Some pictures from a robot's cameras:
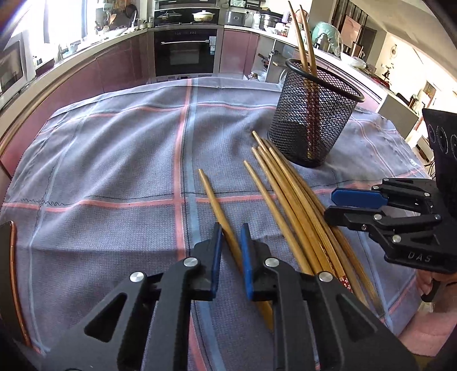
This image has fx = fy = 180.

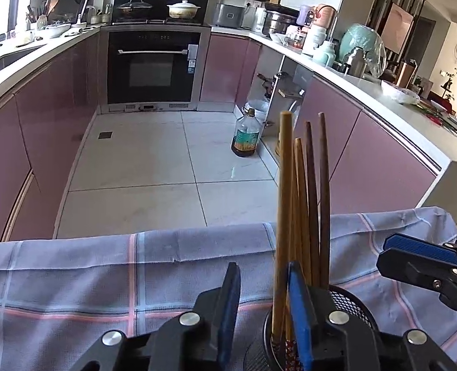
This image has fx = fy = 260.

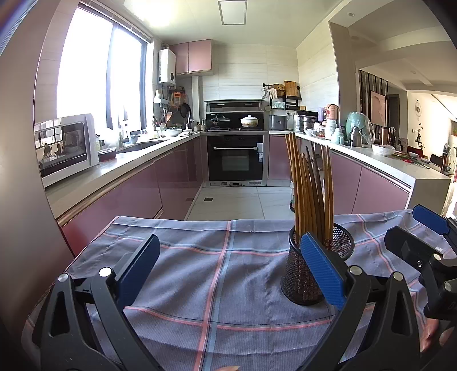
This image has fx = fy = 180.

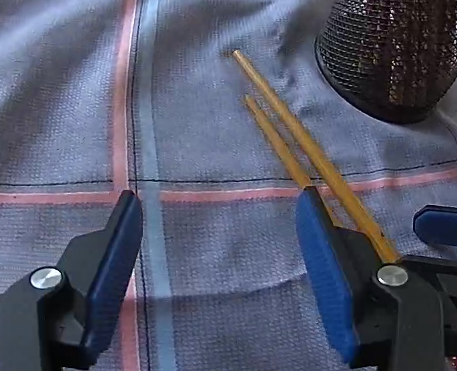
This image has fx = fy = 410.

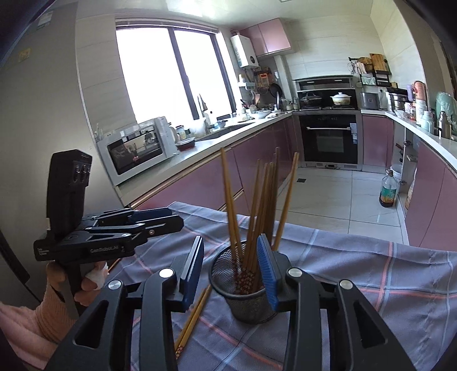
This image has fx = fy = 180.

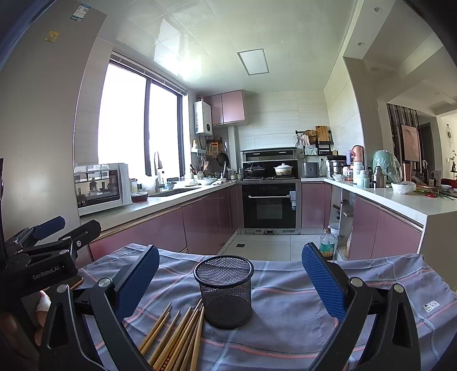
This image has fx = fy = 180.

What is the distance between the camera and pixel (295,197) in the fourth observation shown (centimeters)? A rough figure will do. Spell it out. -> seventeen centimetres
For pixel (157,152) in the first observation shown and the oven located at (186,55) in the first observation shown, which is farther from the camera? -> the oven located at (186,55) in the first observation shown
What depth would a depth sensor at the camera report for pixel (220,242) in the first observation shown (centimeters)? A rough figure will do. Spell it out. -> ten centimetres
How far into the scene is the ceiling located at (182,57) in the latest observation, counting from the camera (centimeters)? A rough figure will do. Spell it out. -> one hundred forty-eight centimetres
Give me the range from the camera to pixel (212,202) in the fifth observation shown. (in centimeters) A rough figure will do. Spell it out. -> one hundred two centimetres
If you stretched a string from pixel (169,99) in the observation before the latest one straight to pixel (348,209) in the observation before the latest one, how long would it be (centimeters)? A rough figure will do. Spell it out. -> one hundred ninety-seven centimetres
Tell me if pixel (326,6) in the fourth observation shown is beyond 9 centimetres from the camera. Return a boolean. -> true
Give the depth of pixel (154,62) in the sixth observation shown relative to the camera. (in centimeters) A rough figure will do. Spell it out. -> one hundred forty-five centimetres
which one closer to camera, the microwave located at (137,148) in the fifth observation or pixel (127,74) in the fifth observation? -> the microwave located at (137,148) in the fifth observation
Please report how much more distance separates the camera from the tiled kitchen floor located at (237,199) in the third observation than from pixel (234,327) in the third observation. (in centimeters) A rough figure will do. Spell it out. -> one hundred ninety-seven centimetres
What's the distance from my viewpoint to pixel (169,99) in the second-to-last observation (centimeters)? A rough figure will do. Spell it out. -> one hundred forty-three centimetres
